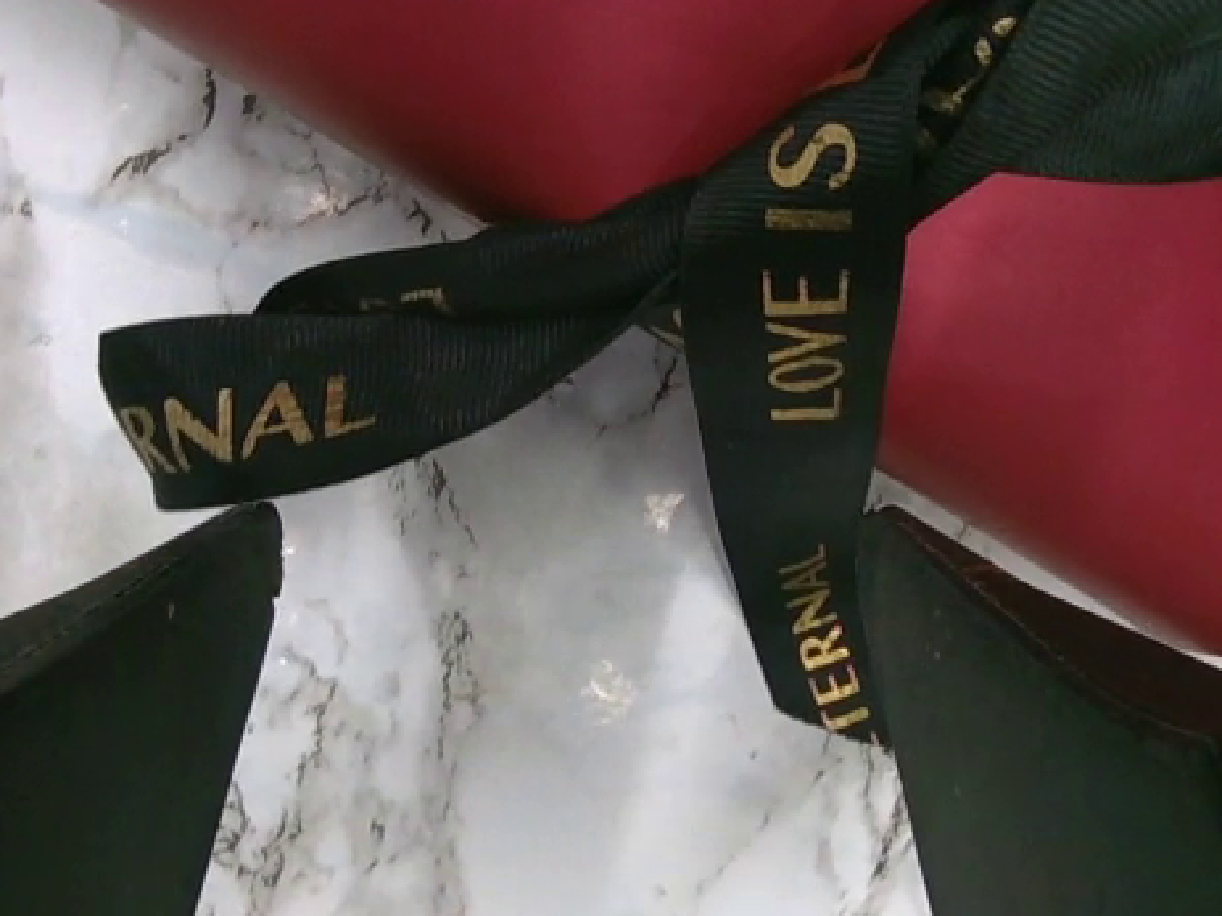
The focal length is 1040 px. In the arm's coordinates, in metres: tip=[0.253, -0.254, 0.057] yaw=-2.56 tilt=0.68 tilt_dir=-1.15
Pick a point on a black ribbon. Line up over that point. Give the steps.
Black ribbon: at (1220, 6)
Where the gripper would land: (546, 457)
Error right in the image ≈ 0.069 m
Error up in the image ≈ 0.067 m
Image right, in the arm's axes = (cos(yaw), sin(yaw)) = (cos(-2.56), sin(-2.56)) = (-0.836, -0.549)
Image up, in the arm's axes = (-sin(yaw), cos(yaw)) = (0.549, -0.836)
Move = error right × image right + error up × image up = 0.069 × (-0.836, -0.549) + 0.067 × (0.549, -0.836) = (-0.021, -0.094) m
Target = tip + move = (0.253, -0.254) + (-0.021, -0.094) = (0.232, -0.348) m
Length of the move = √((-0.021)² + (-0.094)²) = 0.096 m
Lined up to begin with (within 0.02 m)? 0.096 ≥ 0.02, so no
